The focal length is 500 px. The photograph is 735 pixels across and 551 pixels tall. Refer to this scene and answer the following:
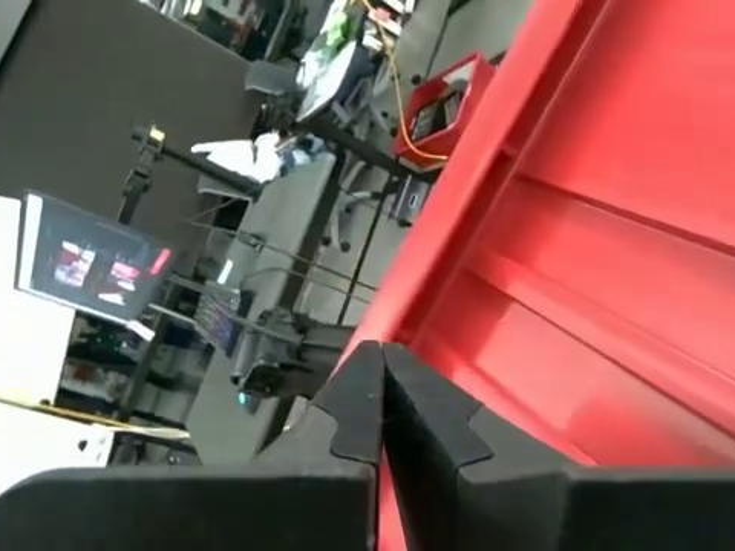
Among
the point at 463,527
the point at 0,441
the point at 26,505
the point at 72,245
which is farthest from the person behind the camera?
the point at 0,441

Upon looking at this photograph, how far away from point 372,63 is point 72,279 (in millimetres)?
2064

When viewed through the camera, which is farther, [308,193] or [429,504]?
[308,193]

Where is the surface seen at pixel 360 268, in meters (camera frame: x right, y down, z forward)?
(-0.045, -0.042, 2.979)

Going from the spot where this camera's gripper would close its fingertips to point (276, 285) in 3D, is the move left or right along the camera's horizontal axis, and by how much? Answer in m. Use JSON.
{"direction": "left", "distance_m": 0.197}

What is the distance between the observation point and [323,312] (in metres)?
3.125

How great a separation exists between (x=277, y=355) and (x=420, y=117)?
244.2cm

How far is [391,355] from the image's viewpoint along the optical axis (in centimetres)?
9.8

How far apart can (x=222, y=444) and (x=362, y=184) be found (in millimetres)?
2366

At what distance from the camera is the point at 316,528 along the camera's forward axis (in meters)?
0.036

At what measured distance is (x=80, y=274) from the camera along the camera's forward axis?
1099 mm

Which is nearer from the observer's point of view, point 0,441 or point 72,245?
point 72,245

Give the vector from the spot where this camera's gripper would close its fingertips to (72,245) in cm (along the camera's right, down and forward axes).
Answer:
(-62.6, -8.2, 90.0)

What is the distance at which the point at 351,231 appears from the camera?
3.245m

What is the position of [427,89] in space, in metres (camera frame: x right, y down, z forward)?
(0.318, -0.991, 2.673)

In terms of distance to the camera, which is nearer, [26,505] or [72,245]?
[26,505]

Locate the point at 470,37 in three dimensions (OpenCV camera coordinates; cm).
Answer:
(59.6, -138.4, 292.3)

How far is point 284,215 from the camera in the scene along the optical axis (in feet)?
3.888

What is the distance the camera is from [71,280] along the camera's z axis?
1119mm

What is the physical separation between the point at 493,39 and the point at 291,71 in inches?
43.27

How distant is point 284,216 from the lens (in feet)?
3.872

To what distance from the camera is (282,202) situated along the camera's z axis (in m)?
1.233

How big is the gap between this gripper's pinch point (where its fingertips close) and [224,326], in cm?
108.2

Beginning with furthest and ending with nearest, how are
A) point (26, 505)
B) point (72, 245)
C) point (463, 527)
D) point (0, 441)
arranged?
point (0, 441) > point (72, 245) > point (463, 527) > point (26, 505)

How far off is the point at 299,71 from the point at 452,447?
2762mm

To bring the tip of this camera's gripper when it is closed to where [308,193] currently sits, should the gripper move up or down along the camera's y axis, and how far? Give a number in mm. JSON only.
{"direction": "up", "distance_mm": 200}

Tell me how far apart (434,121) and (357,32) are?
0.578 metres
